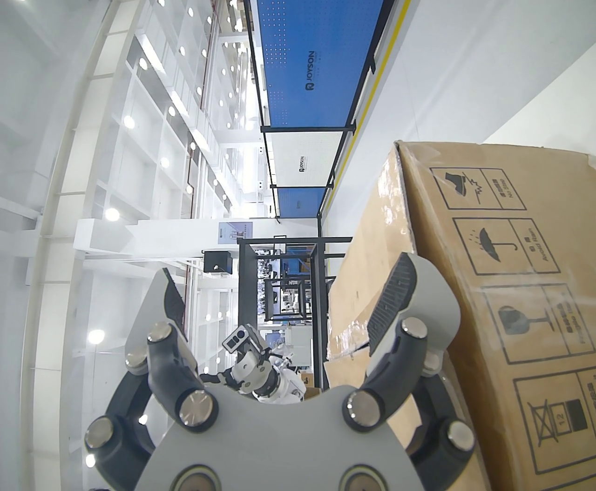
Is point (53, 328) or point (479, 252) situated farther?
point (53, 328)

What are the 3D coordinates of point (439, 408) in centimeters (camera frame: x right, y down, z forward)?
(4.9, 5.3, 7.0)

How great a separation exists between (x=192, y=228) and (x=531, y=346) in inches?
163.35

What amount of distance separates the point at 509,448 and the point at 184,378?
0.115 metres

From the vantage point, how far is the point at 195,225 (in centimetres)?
382.6

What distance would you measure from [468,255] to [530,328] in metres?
0.038

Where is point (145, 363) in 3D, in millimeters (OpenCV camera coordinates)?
(-49, 39, 75)

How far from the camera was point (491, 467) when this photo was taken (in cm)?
7.8

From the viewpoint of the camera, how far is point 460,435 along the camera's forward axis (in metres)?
0.061

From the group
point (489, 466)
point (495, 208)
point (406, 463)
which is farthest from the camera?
point (495, 208)

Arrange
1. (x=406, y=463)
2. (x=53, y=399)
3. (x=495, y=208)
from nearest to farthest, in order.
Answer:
(x=406, y=463), (x=495, y=208), (x=53, y=399)

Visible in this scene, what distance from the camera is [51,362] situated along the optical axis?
2.480 m

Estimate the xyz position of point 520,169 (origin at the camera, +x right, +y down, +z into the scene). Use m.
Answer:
(0.145, -0.049, 0.129)

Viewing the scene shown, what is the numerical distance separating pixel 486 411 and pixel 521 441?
1.4cm

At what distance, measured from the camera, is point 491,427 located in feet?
0.259

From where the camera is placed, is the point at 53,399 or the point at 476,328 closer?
the point at 476,328

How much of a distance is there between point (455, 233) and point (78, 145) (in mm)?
4359

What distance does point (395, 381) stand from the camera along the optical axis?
0.218 ft

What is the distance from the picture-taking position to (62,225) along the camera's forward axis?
2748mm

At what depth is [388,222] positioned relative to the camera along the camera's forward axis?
0.147m

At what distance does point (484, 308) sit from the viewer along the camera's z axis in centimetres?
9.1

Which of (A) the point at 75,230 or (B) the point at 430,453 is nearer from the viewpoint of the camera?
(B) the point at 430,453

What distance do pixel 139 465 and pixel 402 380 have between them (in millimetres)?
76
